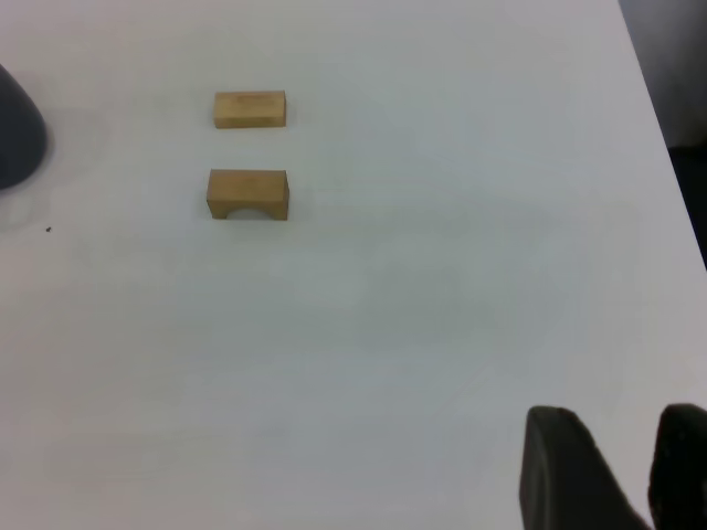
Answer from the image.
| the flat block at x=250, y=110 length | 6.3 cm. |
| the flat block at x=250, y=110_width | 3.2 cm. |
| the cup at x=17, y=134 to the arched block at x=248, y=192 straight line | 19.2 cm. |
